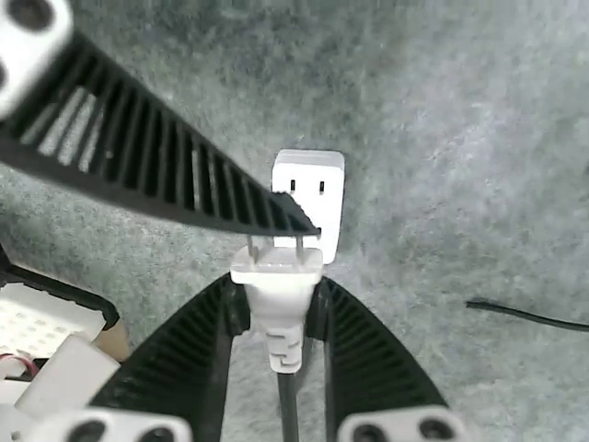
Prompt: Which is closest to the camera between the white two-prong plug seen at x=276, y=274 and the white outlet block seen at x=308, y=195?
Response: The white two-prong plug

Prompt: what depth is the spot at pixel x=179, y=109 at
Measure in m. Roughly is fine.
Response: About 0.18 m

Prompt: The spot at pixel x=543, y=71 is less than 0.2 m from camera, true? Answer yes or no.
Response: Yes

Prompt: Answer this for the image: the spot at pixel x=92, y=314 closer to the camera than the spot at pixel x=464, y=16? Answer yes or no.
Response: No

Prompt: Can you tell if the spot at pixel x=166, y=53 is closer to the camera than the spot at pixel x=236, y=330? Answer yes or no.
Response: No

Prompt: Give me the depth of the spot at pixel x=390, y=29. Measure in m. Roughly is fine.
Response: About 0.16 m

